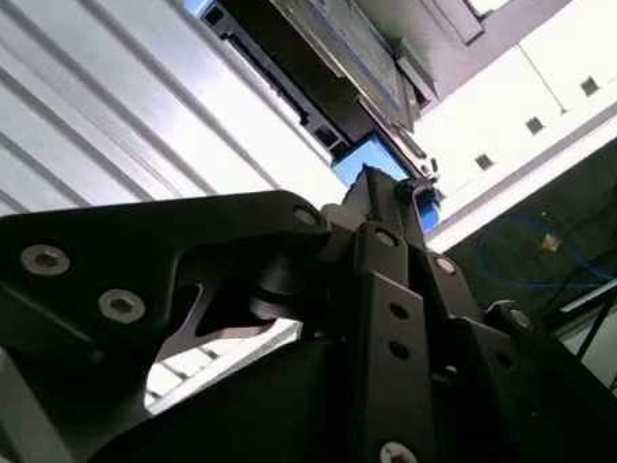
The camera's distance to the disk seen at (x=320, y=27) is greater than its distance to point (x=393, y=313) by 10.2 cm.
The camera's distance to point (x=464, y=225) is greater than its distance to point (x=122, y=2) by 5.8 cm.
The camera's distance to point (x=572, y=81) is greater than its distance to point (x=286, y=248) by 21.6 cm.
Seen from the camera, point (x=170, y=123) lies at a depth of 36.3 cm.
Between the disk seen at (x=320, y=27) and point (x=286, y=248), the distance is 11.8 cm.
Seen from the camera, point (x=8, y=34) lies at a depth of 34.2 cm.
The straight-line distance between point (x=393, y=313) and point (x=122, y=2) is 30.3 cm.
